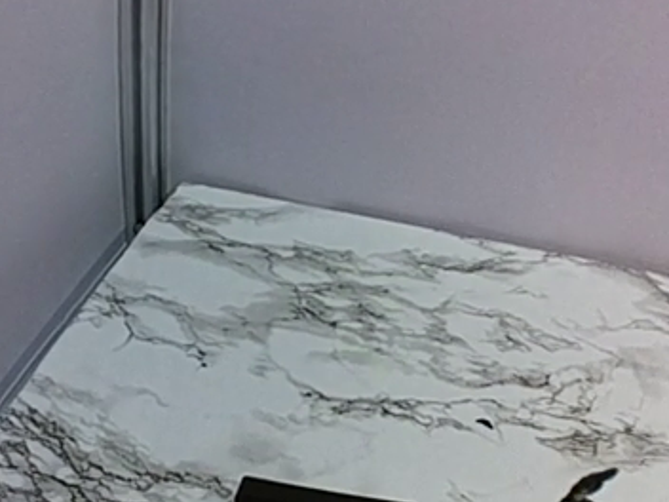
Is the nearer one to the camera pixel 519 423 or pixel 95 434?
pixel 95 434

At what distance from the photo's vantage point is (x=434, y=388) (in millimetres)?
389

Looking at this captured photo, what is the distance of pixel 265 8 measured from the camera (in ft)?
1.540

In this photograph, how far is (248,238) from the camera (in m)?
0.500

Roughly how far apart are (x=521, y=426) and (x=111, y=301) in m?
0.276

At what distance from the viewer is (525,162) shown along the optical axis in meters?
0.502

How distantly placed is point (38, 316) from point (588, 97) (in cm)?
43.9

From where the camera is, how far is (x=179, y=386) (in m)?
0.365

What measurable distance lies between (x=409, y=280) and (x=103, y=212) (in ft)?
0.832

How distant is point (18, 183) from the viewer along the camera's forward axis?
37.7 cm

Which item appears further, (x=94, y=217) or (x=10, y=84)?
(x=94, y=217)

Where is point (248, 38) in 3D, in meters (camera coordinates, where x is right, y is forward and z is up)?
(-0.066, 0.485, 0.166)

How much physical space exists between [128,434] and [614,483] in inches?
10.85

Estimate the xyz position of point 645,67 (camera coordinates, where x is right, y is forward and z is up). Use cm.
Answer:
(23.8, 44.2, 13.5)

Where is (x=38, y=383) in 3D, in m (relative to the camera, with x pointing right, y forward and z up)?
(-0.172, 0.348, -0.080)

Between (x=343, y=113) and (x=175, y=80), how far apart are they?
0.143 meters

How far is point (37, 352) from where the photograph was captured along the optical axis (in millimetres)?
398

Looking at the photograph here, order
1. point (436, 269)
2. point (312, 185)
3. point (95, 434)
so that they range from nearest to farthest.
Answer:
1. point (95, 434)
2. point (436, 269)
3. point (312, 185)

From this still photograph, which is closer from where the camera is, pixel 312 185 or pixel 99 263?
pixel 99 263

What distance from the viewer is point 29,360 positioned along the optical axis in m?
0.392

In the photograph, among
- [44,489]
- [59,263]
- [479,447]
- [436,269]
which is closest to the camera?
[44,489]

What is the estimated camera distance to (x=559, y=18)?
17.14 inches

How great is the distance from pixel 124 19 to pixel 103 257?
0.638 ft
